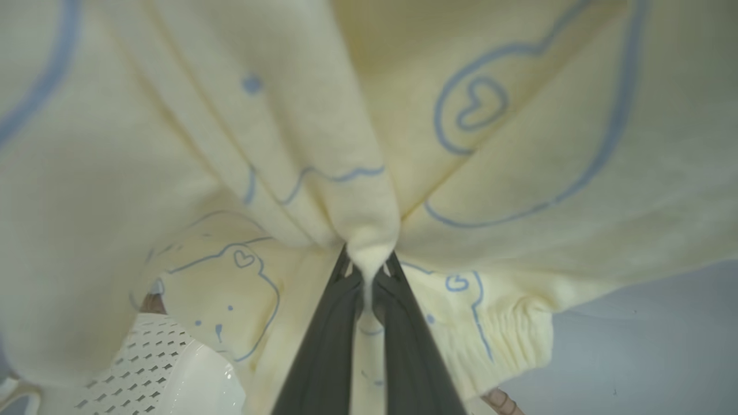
A string stretched from the spot at pixel (556, 398) to the spot at pixel (529, 395) would measure 3.2 centimeters.
Along the camera's viewing axis, the spot at pixel (556, 398) is 30.6 centimeters out.
The distance from the camera to the spot at pixel (529, 395) comes out to 30.4 centimeters.
